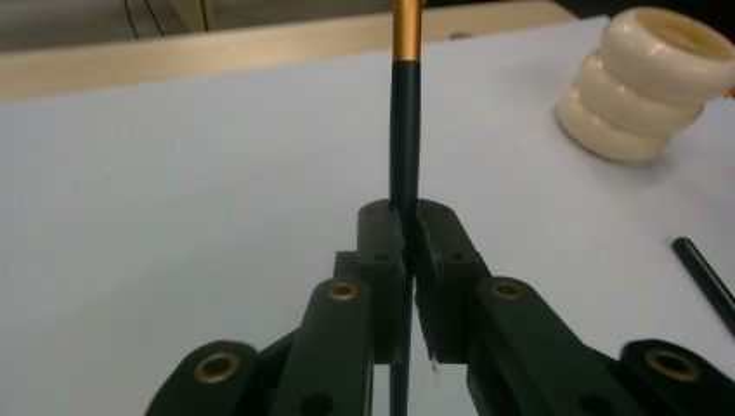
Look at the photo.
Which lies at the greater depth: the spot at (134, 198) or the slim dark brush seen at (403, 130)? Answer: The spot at (134, 198)
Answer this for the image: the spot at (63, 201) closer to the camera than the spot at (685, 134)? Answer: Yes
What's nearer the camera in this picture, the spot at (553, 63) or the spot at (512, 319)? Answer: The spot at (512, 319)
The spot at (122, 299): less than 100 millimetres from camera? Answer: No
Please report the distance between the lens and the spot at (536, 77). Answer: About 412 millimetres
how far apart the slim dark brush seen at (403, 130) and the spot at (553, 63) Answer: About 434 millimetres
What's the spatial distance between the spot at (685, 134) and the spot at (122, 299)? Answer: About 518 millimetres
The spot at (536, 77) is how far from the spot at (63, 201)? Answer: About 436 millimetres
